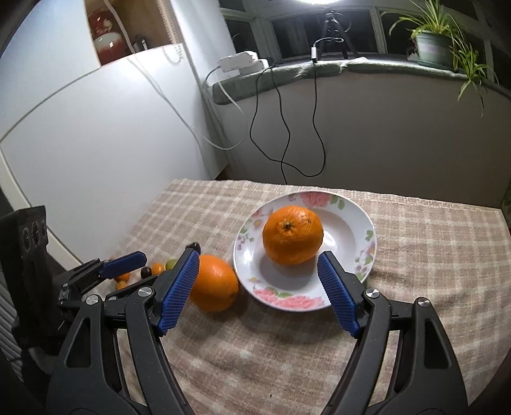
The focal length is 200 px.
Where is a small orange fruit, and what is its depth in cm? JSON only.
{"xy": [293, 229], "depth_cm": 20.8}
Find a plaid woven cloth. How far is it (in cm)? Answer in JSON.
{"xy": [252, 358], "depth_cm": 16.1}
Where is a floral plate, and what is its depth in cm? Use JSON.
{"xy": [290, 289], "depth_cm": 20.9}
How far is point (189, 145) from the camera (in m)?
0.598
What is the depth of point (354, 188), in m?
0.612
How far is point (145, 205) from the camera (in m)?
0.478
